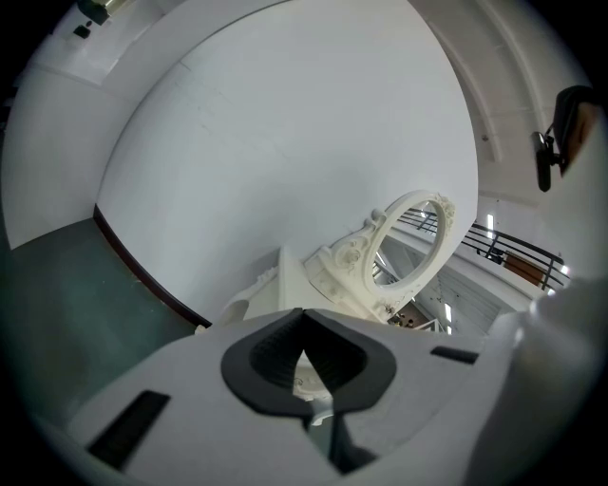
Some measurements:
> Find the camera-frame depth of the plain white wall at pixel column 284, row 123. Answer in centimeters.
Roughly 44.1cm.
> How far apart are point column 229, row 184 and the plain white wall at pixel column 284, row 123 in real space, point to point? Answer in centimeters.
30.9cm or so.
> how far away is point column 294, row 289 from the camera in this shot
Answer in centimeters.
The camera is 37.7cm from point column 294, row 289.
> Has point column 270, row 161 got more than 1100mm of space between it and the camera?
No
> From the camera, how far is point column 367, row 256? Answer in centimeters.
Maybe 63.3cm.
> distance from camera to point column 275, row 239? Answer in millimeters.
589mm, roughly.
